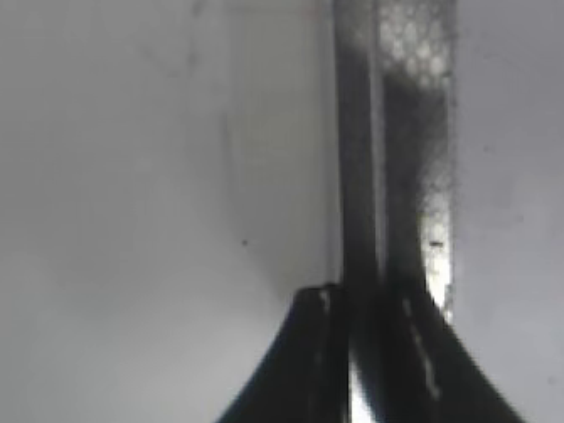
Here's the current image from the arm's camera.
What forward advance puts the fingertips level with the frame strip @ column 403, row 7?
0.7 centimetres
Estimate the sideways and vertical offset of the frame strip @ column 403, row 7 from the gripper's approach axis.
right: 0.7 centimetres / up: 4.9 centimetres
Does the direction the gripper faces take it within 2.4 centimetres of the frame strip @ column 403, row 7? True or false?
false
